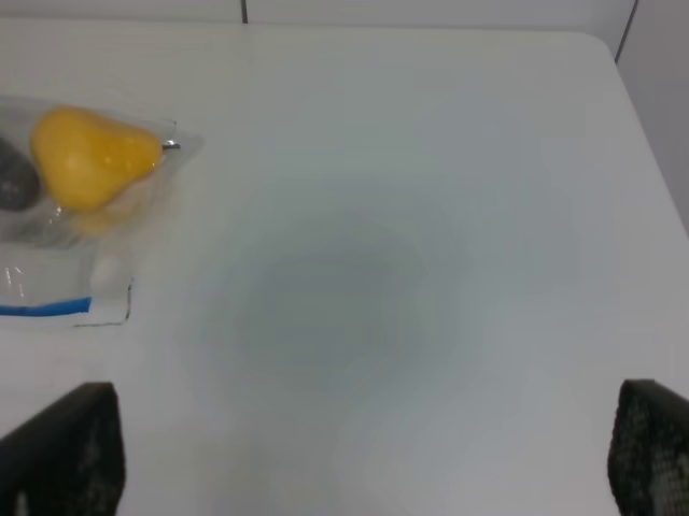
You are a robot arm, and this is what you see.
I want to know how far the spot at pixel (522,309) is from the camera.
18.1 inches

Distance from the spot at pixel (512,46) to the spot at pixel (404,359)?
15.9 inches

Estimate how far the spot at pixel (309,76) lies from the spot at pixel (560,282) in the physical scene.
12.9 inches

distance from camera to the spot at pixel (404,359)?
17.1 inches

Hey, which is nearer the camera, the spot at pixel (70,432) or the spot at pixel (512,46)?
The spot at pixel (70,432)

